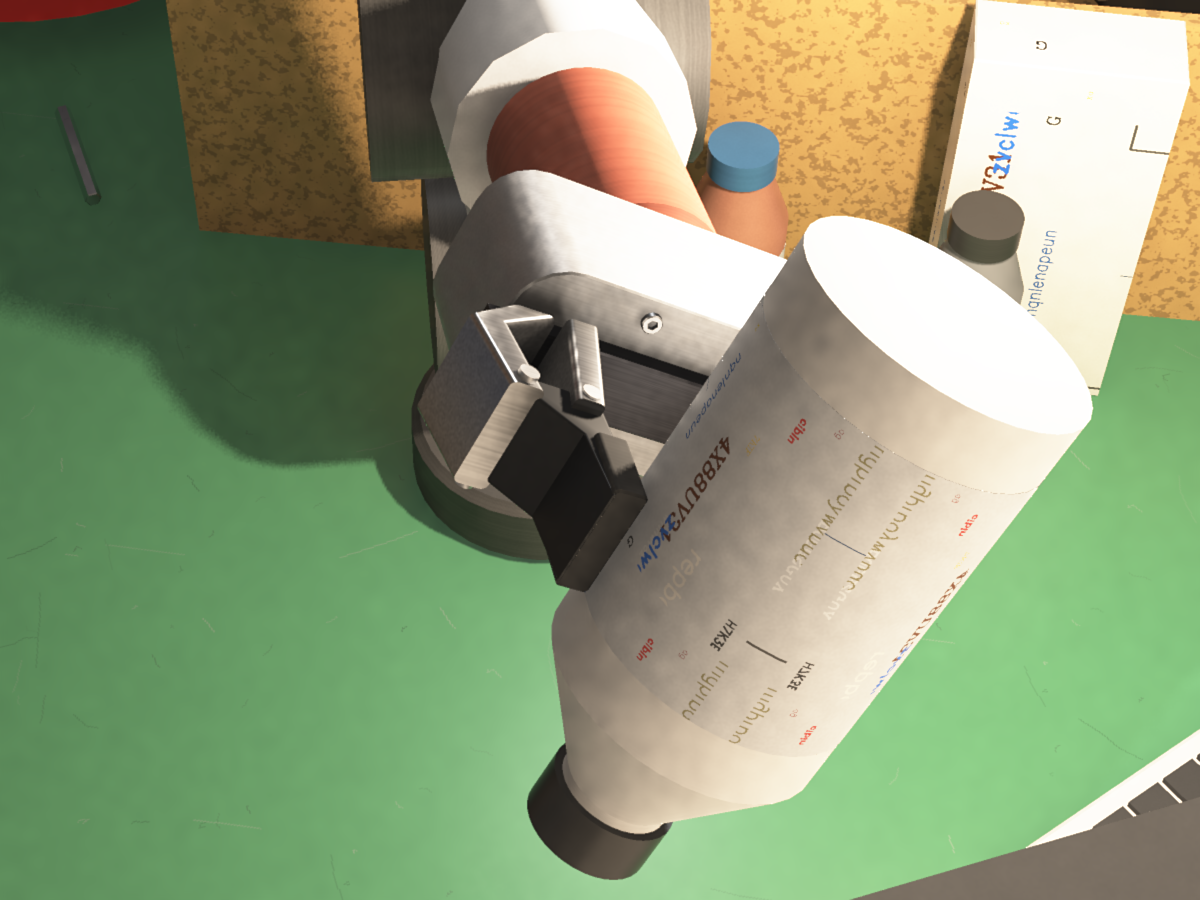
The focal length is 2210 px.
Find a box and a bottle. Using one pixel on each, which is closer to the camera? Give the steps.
Box: at (1068, 154), depth ≈ 91.1 cm
Bottle: at (797, 537), depth ≈ 41.4 cm
Depths: 41.4 < 91.1
Closer to the camera: bottle
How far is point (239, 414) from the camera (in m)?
0.993
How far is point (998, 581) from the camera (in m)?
0.943
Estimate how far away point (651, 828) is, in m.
0.479
